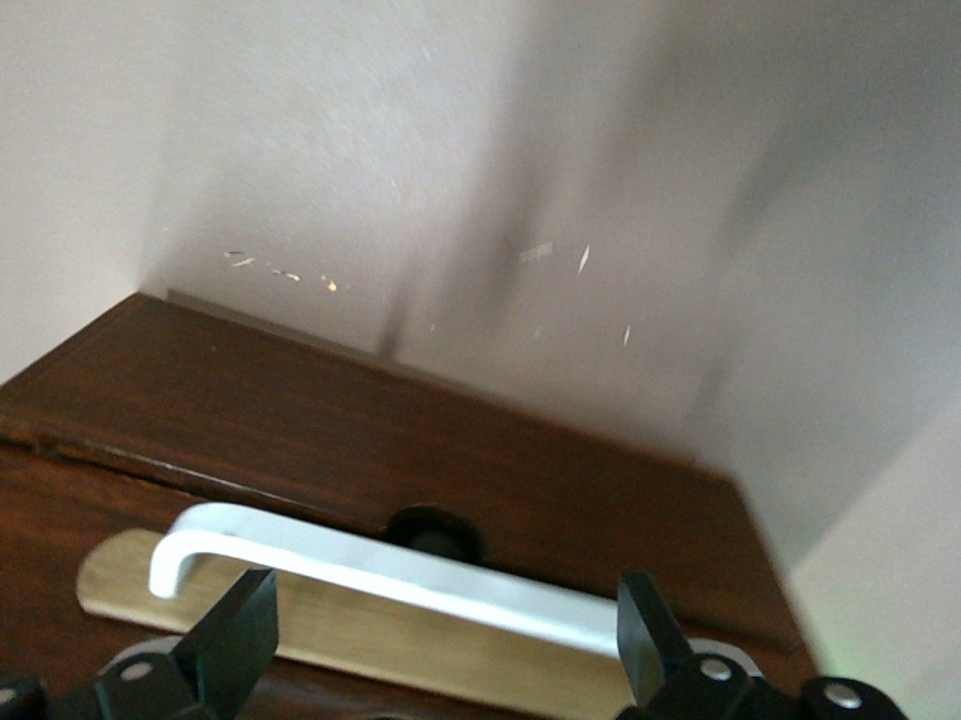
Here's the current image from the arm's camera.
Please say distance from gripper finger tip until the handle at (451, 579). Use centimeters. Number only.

0.7

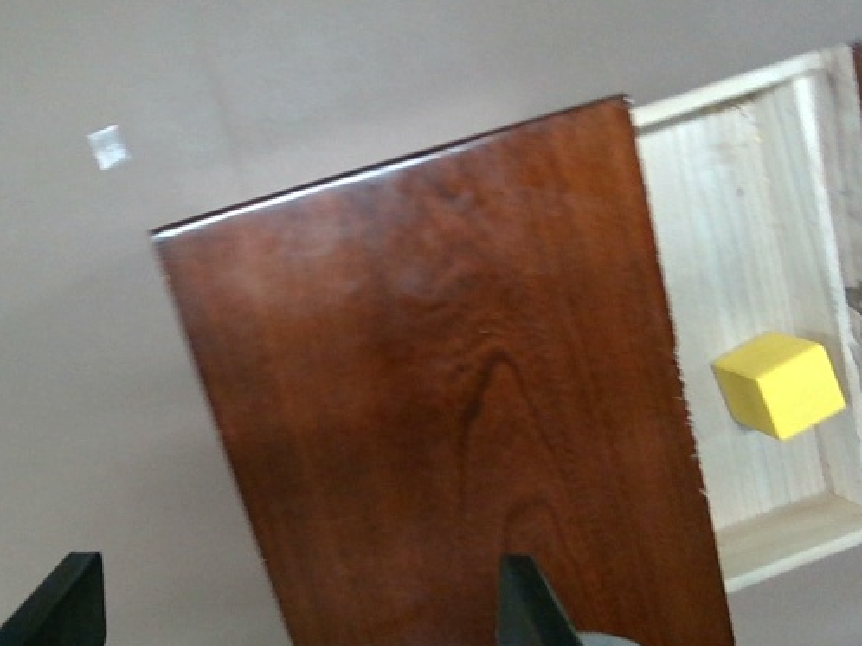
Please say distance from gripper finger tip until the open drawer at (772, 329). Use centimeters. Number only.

43.9

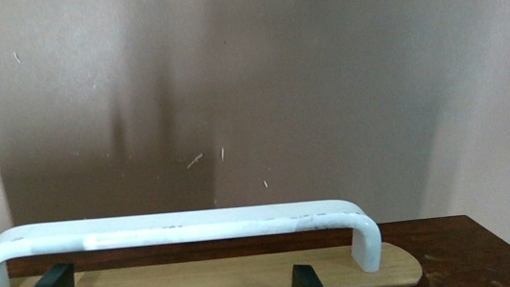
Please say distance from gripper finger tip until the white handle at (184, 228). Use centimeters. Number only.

2.8

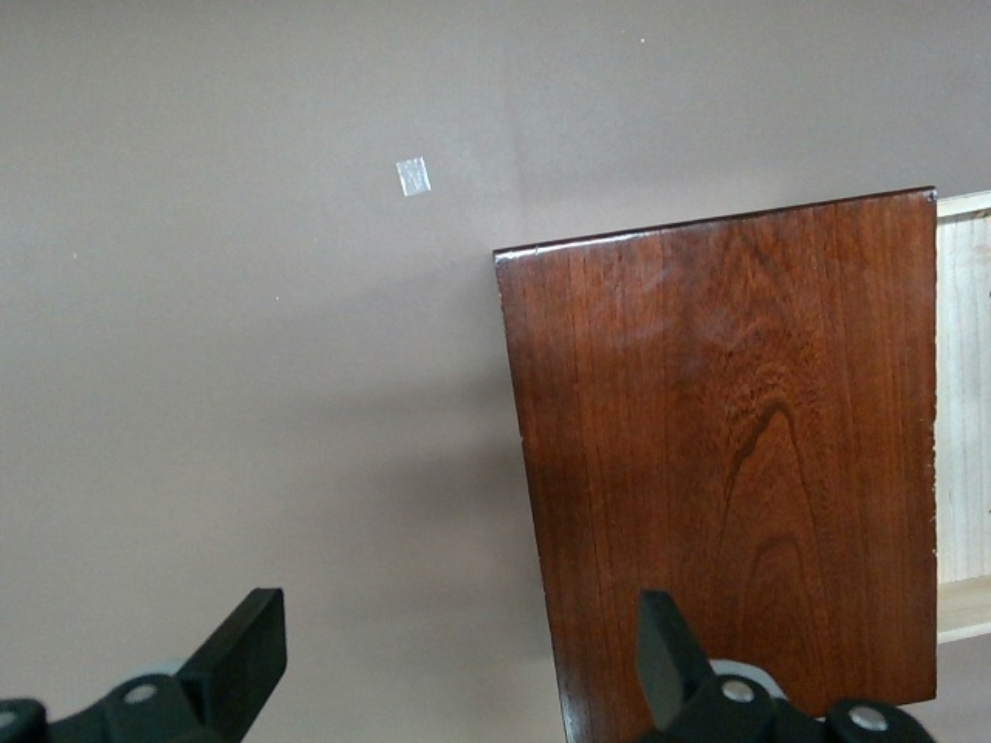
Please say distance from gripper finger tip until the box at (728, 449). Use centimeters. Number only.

25.1

